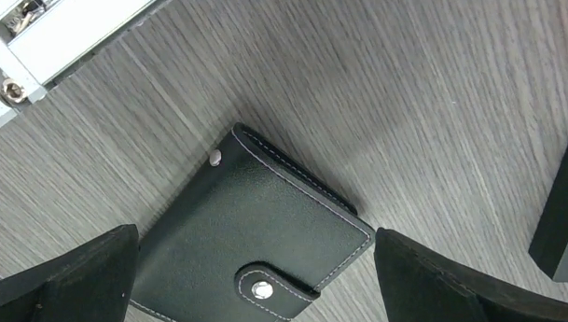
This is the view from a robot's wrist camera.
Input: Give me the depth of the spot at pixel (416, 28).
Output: 158 mm.
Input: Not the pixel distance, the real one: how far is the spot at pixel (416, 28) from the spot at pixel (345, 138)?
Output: 50 mm.
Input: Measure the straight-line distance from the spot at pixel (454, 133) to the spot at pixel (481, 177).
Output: 27 mm.
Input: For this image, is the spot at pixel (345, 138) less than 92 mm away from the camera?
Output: Nope.
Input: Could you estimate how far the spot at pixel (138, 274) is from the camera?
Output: 184 mm.
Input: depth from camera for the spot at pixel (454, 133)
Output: 175 mm.
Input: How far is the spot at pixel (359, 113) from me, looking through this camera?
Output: 171 mm.
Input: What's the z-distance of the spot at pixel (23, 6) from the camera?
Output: 162 mm.
